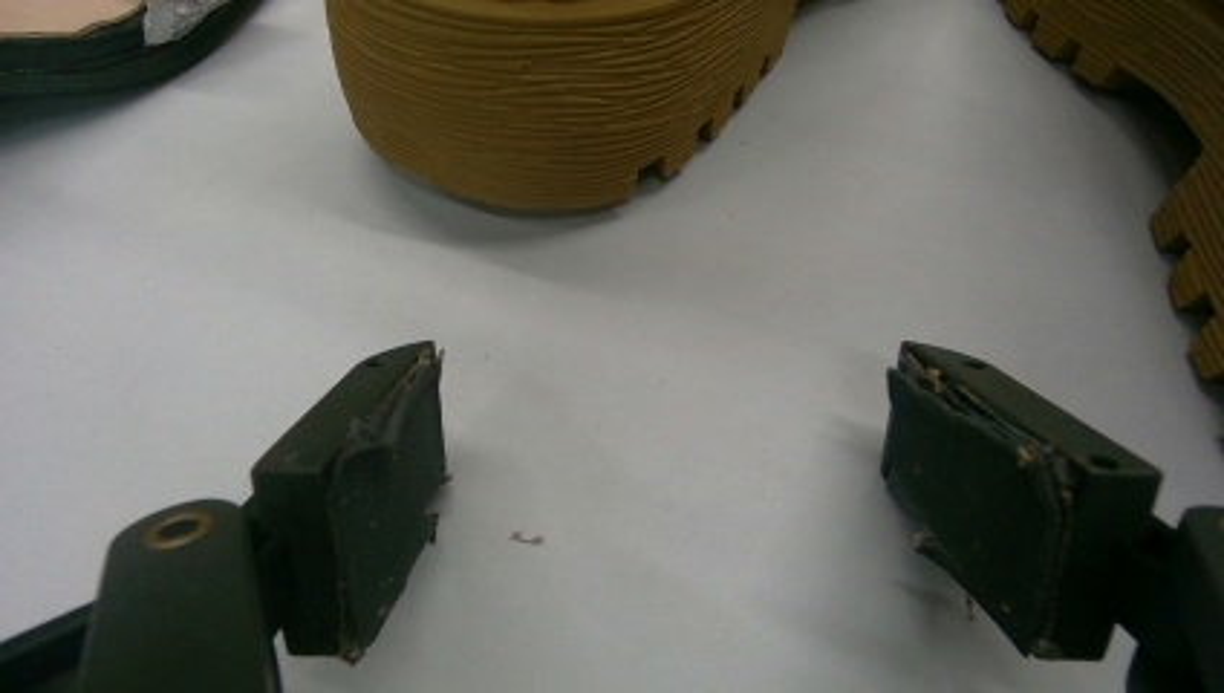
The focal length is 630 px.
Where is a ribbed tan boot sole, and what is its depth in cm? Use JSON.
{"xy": [529, 99], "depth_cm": 11.4}
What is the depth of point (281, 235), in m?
0.14
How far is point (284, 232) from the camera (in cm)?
13.8
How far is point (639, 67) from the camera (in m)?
0.12
